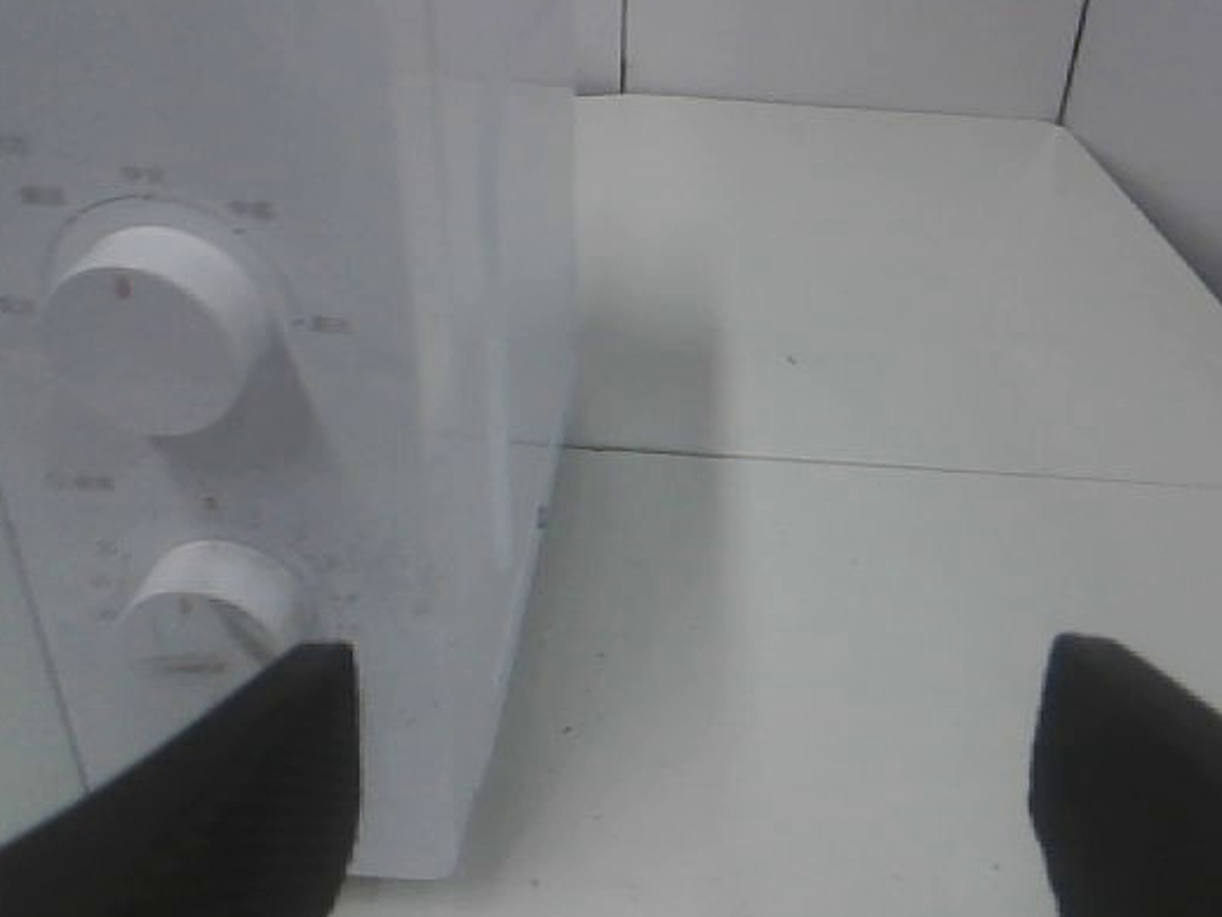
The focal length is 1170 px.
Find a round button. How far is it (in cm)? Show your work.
Position in the image: (158, 320)
Edge pixels: (96, 410), (212, 245)
Size in the image = sqrt((212 - 96)^2 + (410 - 245)^2) = 202 px
Physical size: about 3.9 cm
Distance from the camera = focal length * physical size / size in the image = 1170 * 3.9 / 202 = 22.6 cm
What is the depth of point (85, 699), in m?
0.28
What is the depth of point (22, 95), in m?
0.21
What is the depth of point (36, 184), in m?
0.22
